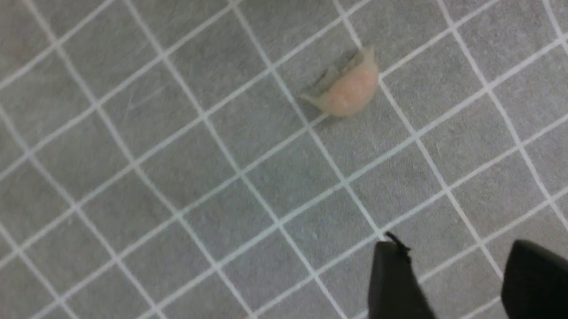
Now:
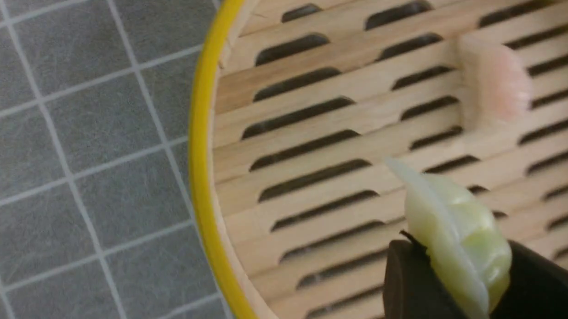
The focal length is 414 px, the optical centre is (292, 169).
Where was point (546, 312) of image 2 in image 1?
on the gripper
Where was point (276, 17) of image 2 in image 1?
out of view
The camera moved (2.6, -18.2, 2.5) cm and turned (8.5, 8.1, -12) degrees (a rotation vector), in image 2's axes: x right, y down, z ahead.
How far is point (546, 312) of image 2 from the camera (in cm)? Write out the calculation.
In image 1: it moves with the camera, so can't triangulate
Depth by eye ≈ 8.8 cm
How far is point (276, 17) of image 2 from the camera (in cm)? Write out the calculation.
In image 1: out of view, so can't triangulate
Depth by eye ≈ 19.2 cm
